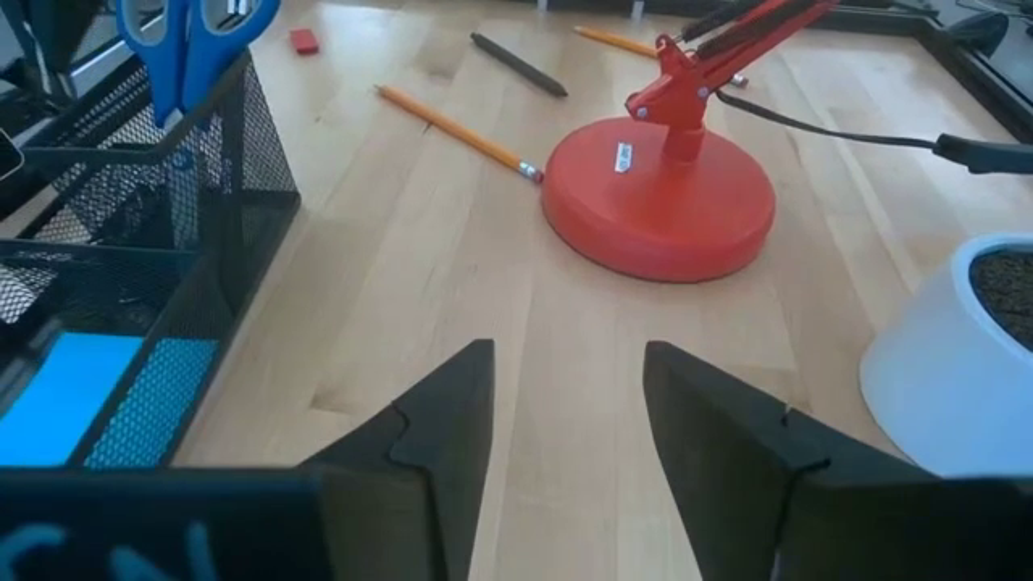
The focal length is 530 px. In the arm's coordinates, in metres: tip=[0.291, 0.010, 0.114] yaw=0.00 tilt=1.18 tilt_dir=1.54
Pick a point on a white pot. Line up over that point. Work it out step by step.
White pot: at (945, 365)
Where the gripper would land: below the image
Offset right in the image ~ 0.165 m
Offset up in the image ~ 0.066 m
Image right, in the arm's axes = (cos(yaw), sin(yaw)) = (cos(0.00), sin(0.00)) = (1.000, 0.000)
Image up, in the arm's axes = (-sin(yaw), cos(yaw)) = (0.000, 1.000)
Move = offset right * image right + offset up * image up = 0.165 * (1.000, 0.000) + 0.066 * (0.000, 1.000) = (0.165, 0.066) m
Target = tip + move = (0.291, 0.010) + (0.165, 0.066) = (0.456, 0.076) m
Length of the move = sqrt(0.165**2 + 0.066**2) = 0.178 m
Lined up to begin with (within 0.02 m)? 0.178 >= 0.02, so no
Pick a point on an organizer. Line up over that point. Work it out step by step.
Organizer: at (152, 239)
Where the gripper would land: below the image
Offset right in the image ~ -0.178 m
Offset up in the image ~ 0.131 m
Image right, in the arm's axes = (cos(yaw), sin(yaw)) = (cos(0.00), sin(0.00)) = (1.000, 0.000)
Image up, in the arm's axes = (-sin(yaw), cos(yaw)) = (0.000, 1.000)
Move = offset right * image right + offset up * image up = -0.178 * (1.000, 0.000) + 0.131 * (0.000, 1.000) = (-0.178, 0.131) m
Target = tip + move = (0.291, 0.010) + (-0.178, 0.131) = (0.113, 0.141) m
Length of the move = sqrt((-0.178)**2 + 0.131**2) = 0.221 m
Lined up to begin with (within 0.02 m)? 0.221 >= 0.02, so no
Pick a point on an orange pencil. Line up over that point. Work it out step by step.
Orange pencil: at (493, 150)
Where the gripper would land: below the image
Offset right in the image ~ -0.022 m
Offset up in the image ~ 0.282 m
Image right, in the arm's axes = (cos(yaw), sin(yaw)) = (cos(0.00), sin(0.00)) = (1.000, 0.000)
Image up, in the arm's axes = (-sin(yaw), cos(yaw)) = (0.000, 1.000)
Move = offset right * image right + offset up * image up = -0.022 * (1.000, 0.000) + 0.282 * (0.000, 1.000) = (-0.022, 0.282) m
Target = tip + move = (0.291, 0.010) + (-0.022, 0.282) = (0.269, 0.292) m
Length of the move = sqrt((-0.022)**2 + 0.282**2) = 0.283 m
Lined up to begin with (within 0.02 m)? 0.283 >= 0.02, so no
